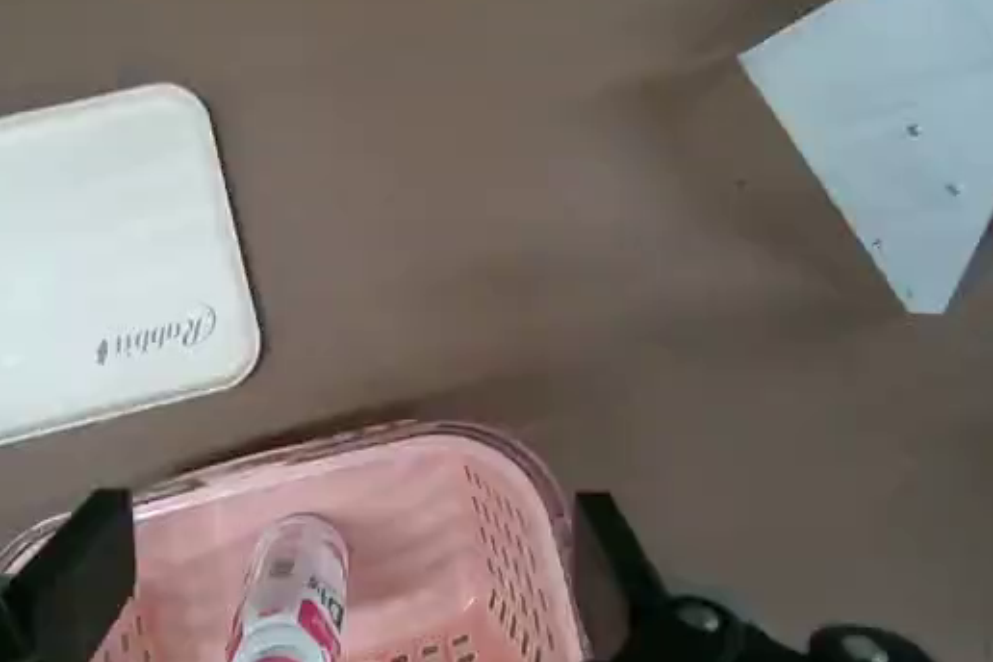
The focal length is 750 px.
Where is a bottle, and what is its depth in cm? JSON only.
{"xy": [283, 632], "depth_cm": 36.3}
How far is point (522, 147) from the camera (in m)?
0.55
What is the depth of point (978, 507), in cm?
56.3
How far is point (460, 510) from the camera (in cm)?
53.3
